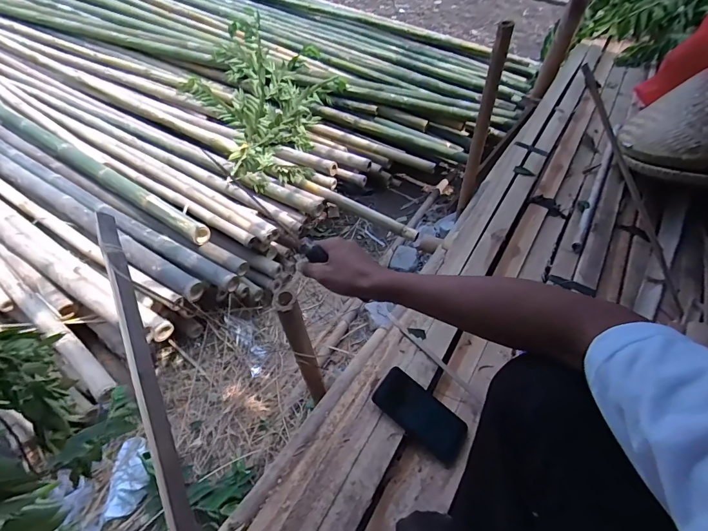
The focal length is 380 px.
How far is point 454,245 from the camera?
0.91 metres

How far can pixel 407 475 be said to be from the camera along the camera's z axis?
0.63 m

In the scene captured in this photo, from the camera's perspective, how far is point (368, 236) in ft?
6.83

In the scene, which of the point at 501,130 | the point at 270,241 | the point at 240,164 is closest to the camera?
the point at 270,241

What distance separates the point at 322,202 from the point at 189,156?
81.7 cm

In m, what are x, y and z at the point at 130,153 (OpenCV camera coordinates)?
(-1.184, -0.596, 2.000)

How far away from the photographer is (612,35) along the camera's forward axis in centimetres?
159.7

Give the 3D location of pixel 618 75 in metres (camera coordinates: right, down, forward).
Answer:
(1.011, -0.728, 1.442)

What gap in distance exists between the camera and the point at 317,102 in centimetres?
225.4

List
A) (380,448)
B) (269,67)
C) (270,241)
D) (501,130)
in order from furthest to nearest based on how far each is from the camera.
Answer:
1. (269,67)
2. (501,130)
3. (270,241)
4. (380,448)

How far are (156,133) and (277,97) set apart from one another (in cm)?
73.8

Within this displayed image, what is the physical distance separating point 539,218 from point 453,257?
0.29 meters

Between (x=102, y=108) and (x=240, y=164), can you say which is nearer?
(x=240, y=164)

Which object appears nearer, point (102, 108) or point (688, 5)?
point (688, 5)

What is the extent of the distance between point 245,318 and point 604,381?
1521 millimetres

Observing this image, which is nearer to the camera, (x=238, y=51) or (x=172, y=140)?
(x=172, y=140)

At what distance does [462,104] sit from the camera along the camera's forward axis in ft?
6.71

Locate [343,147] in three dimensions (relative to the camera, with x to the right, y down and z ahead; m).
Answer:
(-0.060, -0.672, 2.144)

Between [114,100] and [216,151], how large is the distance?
0.86 metres

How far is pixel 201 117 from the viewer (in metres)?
2.27

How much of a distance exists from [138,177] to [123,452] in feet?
4.09

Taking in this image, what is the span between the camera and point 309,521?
57.2 centimetres

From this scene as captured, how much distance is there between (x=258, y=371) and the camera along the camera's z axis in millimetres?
1536
